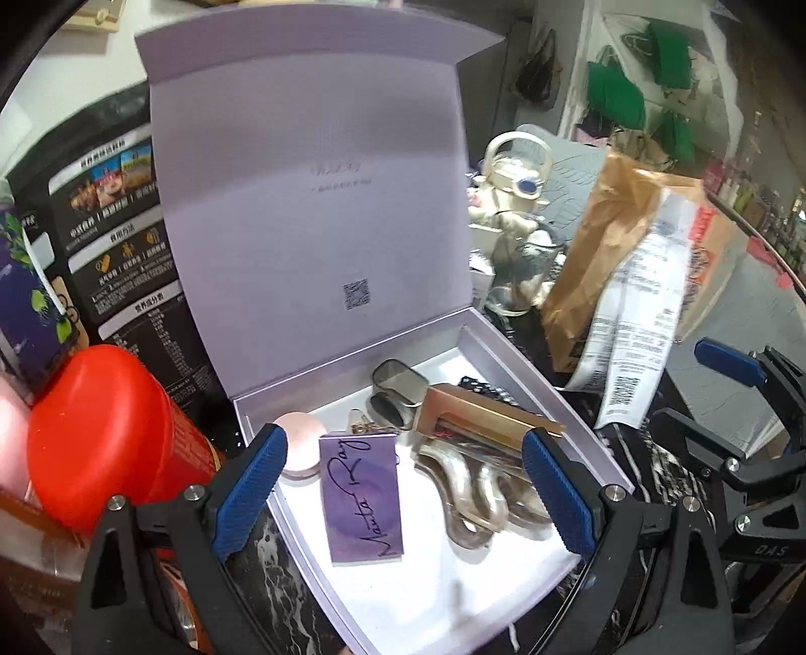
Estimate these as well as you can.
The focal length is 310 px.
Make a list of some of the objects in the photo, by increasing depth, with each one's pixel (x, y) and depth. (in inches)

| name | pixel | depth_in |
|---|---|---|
| purple cardboard box | [310, 159] | 6.3 |
| purple Manta Ray box | [360, 498] | 7.0 |
| brown paper bag | [623, 202] | 7.9 |
| pink round compact | [303, 431] | 8.7 |
| white paper receipt | [629, 340] | 9.3 |
| clear glass jar | [522, 263] | 14.3 |

